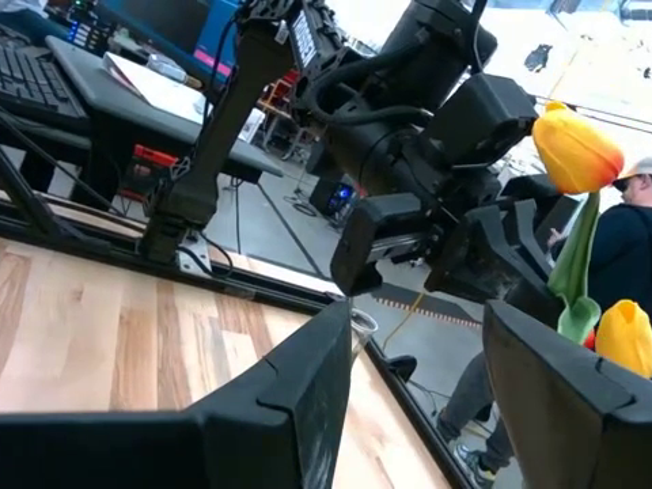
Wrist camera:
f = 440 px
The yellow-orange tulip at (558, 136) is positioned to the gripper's right.
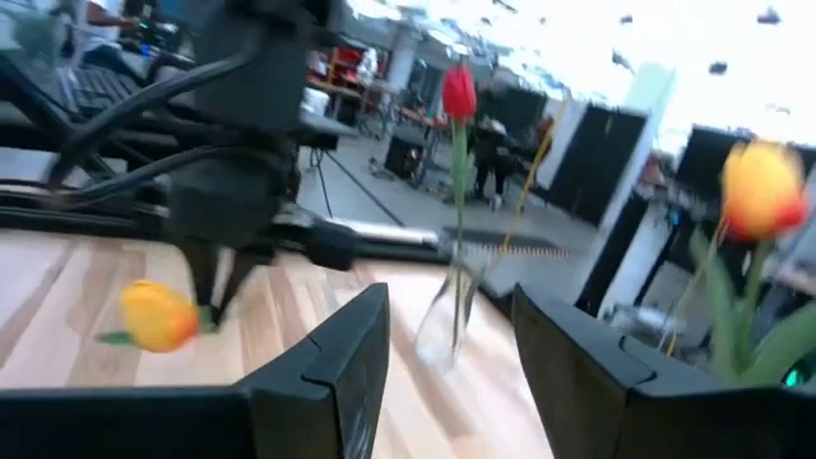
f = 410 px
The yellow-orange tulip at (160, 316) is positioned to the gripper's left.
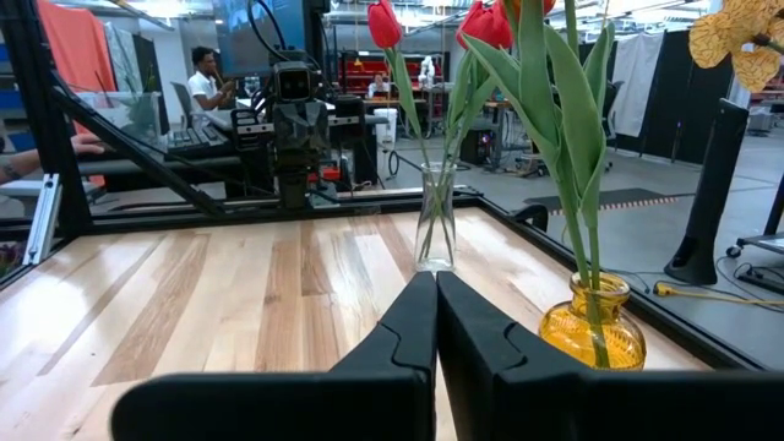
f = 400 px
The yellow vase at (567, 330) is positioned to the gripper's right.
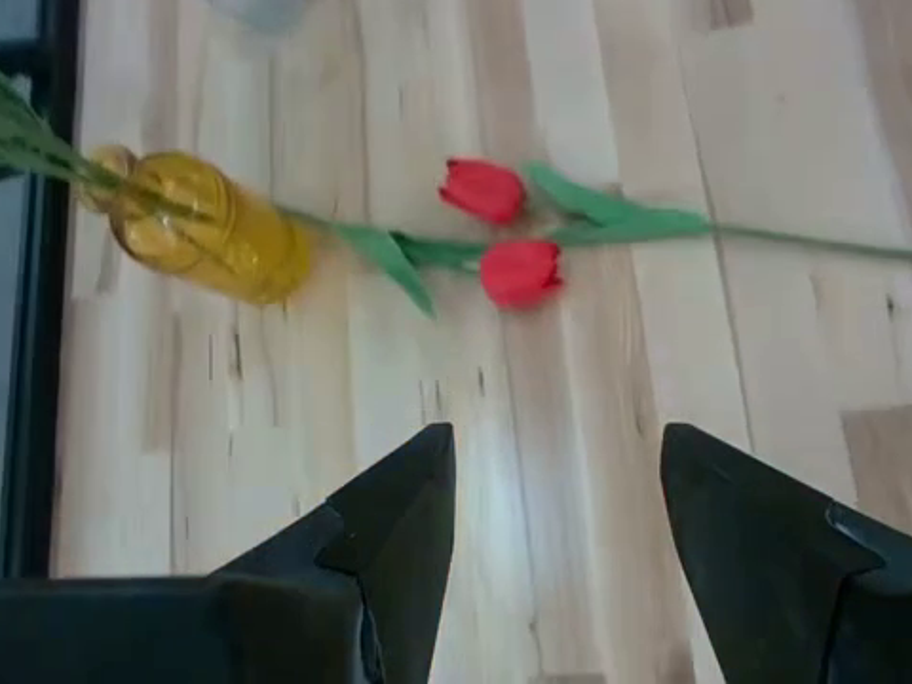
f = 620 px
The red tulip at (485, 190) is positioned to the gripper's left.
